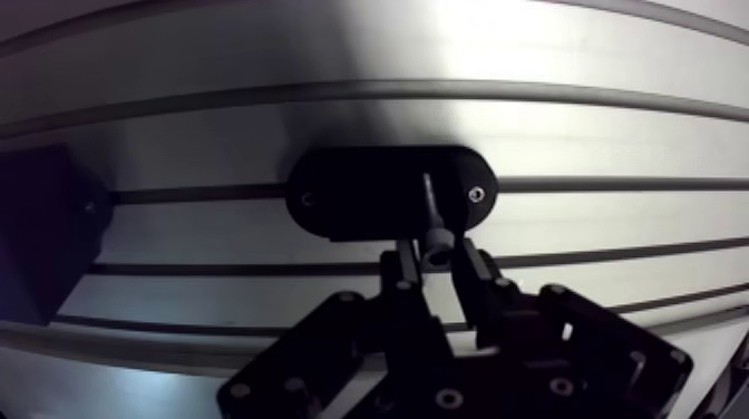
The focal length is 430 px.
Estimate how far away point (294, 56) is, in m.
0.181
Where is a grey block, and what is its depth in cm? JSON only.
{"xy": [33, 245], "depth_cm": 16.9}
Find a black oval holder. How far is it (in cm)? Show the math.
Position in the image: (344, 195)
Opposite edges: (285, 195), (497, 191)
Size in pixels = √((497 − 285)² + (195 − 191)²) = 212 px
Actual size ≈ 10.4 cm
Depth = focal length × actual size / size in pixels = 430 × 10.4 / 212 = 21.1 cm
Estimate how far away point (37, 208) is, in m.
0.173
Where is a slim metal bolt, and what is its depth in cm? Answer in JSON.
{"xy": [430, 206], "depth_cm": 18.4}
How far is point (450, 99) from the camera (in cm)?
19.2
